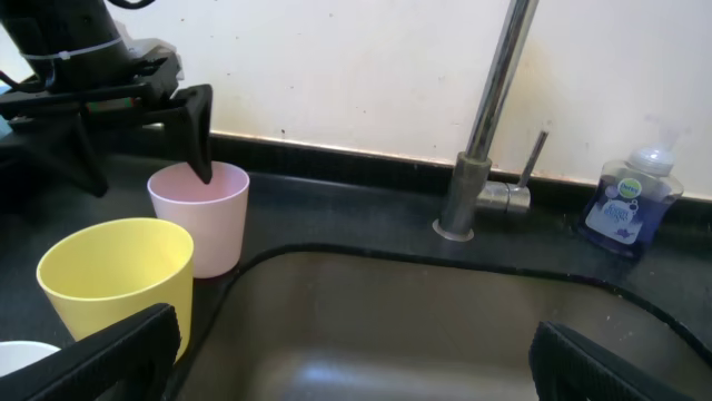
Q1. Is the soap bottle on the left or right of the gripper as seen in the photo?
A. right
B. left
A1. A

Q2. Am I to the right of the faucet, meaning I should slide left?
A. No
B. Yes
A2. A

Q3. What's the straight-line gap from fingertip to the pink cup?
A. 16.5 inches
B. 11.1 inches
C. 7.5 inches
D. 5.1 inches
A3. C

Q4. Distance the end effector must still advance to draw even with the soap bottle?
A. 21.4 inches
B. 10.2 inches
C. 45.1 inches
A4. B

Q5. Robot, how far forward along the approach axis is the faucet from your fingertips?
A. 9.4 inches
B. 13.4 inches
A5. A

